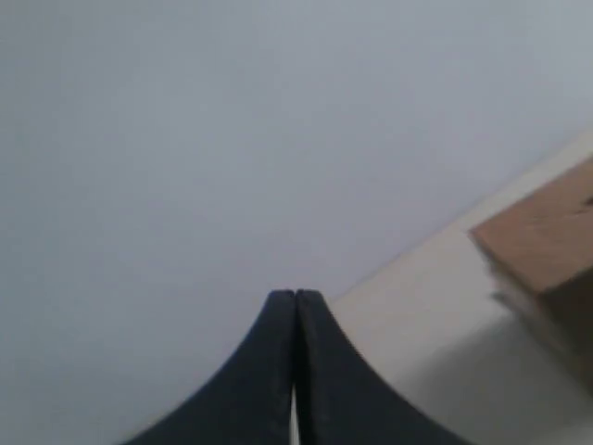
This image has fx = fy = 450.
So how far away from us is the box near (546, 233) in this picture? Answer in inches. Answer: 14 in
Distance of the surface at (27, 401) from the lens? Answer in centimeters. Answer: 70 cm
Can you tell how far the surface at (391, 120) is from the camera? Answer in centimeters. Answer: 65 cm
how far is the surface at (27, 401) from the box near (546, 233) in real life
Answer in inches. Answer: 29 in
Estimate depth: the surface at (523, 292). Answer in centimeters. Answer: 36 cm
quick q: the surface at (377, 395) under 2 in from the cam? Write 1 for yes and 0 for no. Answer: 0
